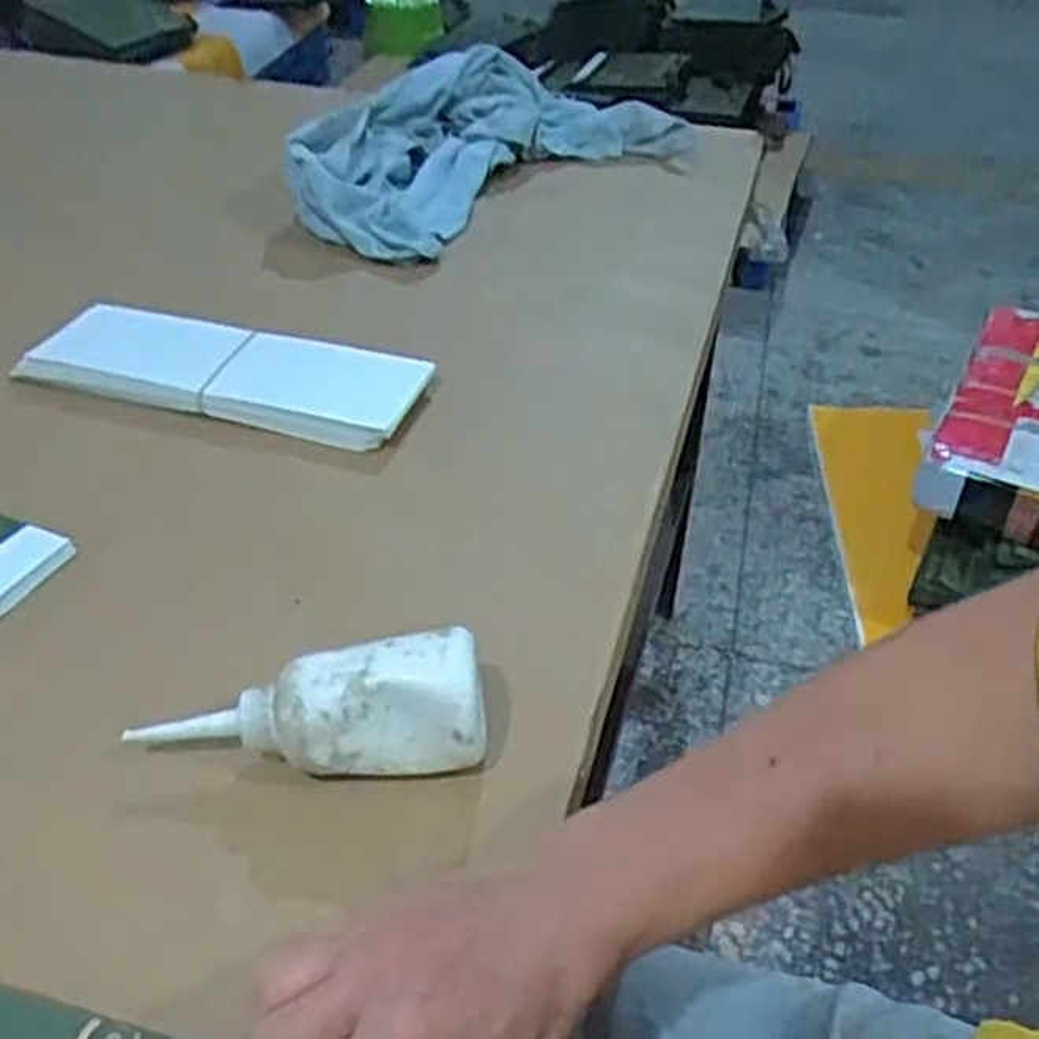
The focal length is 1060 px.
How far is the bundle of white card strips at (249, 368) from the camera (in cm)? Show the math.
Opposite edges: (39, 341), (410, 411)
Physical size: about 26.8 cm
Size in pixels = sqrt((410 - 39)^2 + (411 - 341)^2) = 378 px
Distance from the camera = focal length * physical size / size in pixels = 1060 * 26.8 / 378 = 75.2 cm
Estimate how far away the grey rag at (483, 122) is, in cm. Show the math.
Opposite edges: (317, 238), (643, 103)
Physical size: about 34.2 cm
Size in pixels = sqrt((643 - 317)^2 + (238 - 103)^2) = 353 px
Distance from the camera = focal length * physical size / size in pixels = 1060 * 34.2 / 353 = 102.7 cm
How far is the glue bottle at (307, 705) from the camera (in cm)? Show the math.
Opposite edges: (120, 740), (482, 688)
Physical size: about 17.1 cm
Size in pixels = sqrt((482 - 120)^2 + (740 - 688)^2) = 366 px
Distance from the camera = focal length * physical size / size in pixels = 1060 * 17.1 / 366 = 49.5 cm
